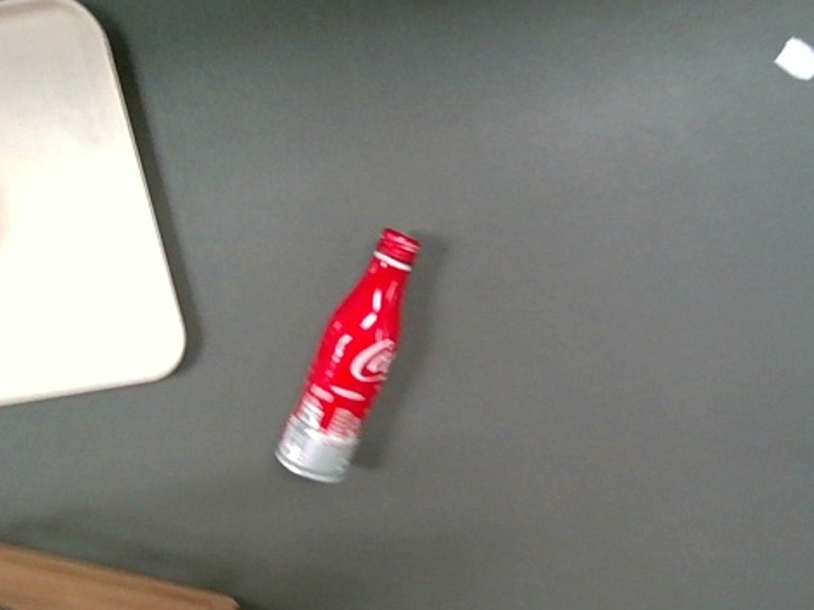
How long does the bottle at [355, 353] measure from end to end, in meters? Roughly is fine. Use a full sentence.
The actual length of the bottle at [355, 353] is close to 0.19 m.
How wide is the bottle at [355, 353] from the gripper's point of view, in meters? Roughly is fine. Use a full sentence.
The bottle at [355, 353] is roughly 0.05 m across.
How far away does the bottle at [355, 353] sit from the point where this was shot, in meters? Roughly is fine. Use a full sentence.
The bottle at [355, 353] has a depth from the camera of 0.46 m.
